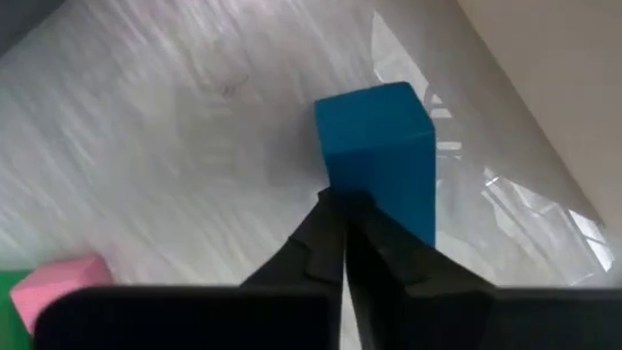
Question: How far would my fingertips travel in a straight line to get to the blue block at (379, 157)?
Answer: 2.1 cm

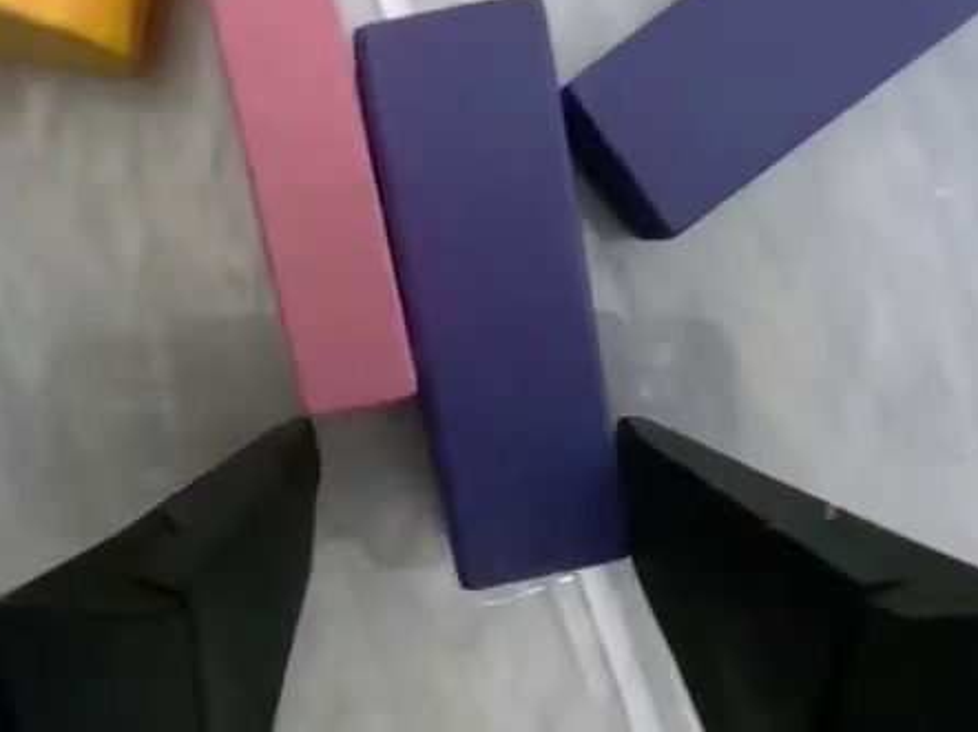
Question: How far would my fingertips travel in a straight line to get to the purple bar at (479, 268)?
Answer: 3.3 cm

